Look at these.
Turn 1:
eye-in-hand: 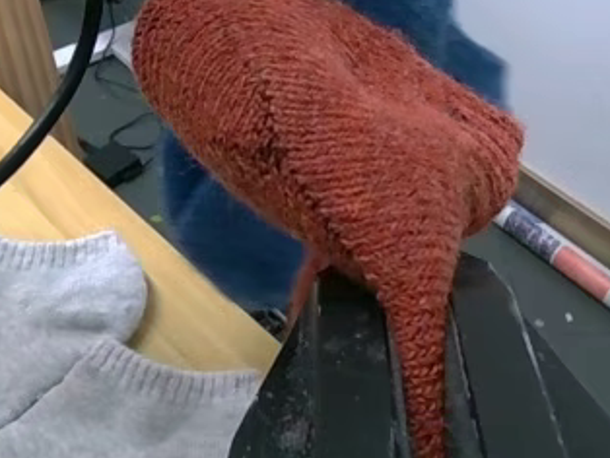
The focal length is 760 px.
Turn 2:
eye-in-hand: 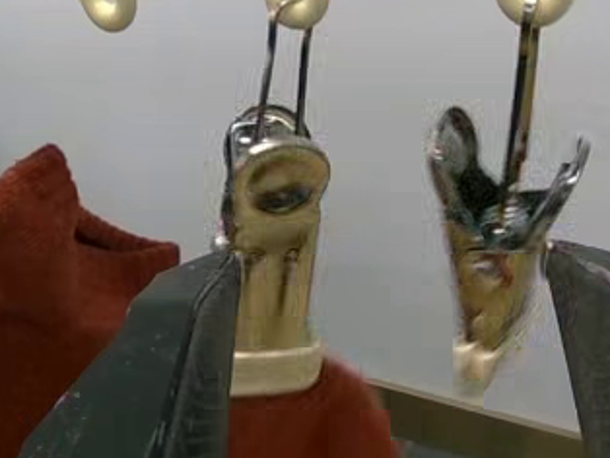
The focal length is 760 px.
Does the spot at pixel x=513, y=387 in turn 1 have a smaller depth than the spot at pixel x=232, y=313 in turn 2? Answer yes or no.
Yes
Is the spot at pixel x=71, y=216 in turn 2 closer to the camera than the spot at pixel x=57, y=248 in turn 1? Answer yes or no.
Yes
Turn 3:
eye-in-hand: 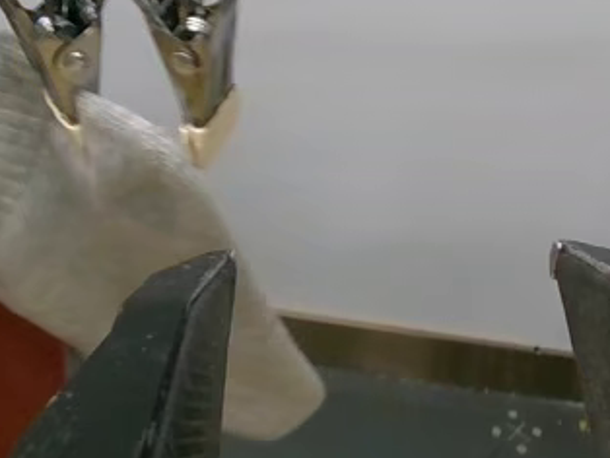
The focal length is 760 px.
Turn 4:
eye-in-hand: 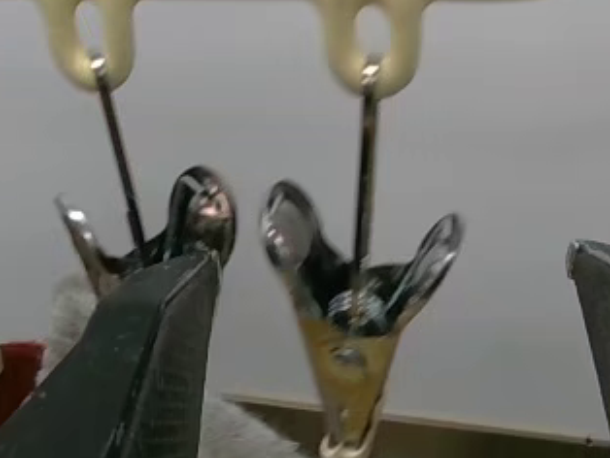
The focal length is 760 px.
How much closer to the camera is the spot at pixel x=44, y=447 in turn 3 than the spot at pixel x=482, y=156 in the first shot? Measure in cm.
2.8 cm
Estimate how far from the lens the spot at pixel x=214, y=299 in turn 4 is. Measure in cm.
~10.8 cm
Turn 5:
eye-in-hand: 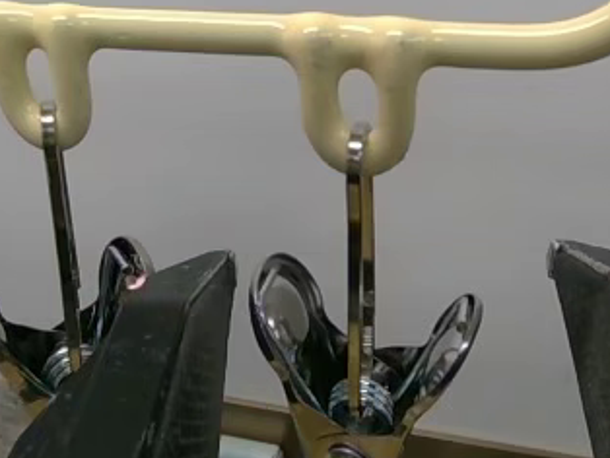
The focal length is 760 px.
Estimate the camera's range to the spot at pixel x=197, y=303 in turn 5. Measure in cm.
~8.5 cm
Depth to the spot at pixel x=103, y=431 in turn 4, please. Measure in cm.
~6.7 cm
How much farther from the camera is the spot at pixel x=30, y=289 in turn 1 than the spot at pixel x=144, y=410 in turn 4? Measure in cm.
26.7 cm
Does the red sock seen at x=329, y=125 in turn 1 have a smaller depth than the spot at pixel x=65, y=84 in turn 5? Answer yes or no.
Yes
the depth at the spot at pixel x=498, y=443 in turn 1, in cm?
~6.2 cm
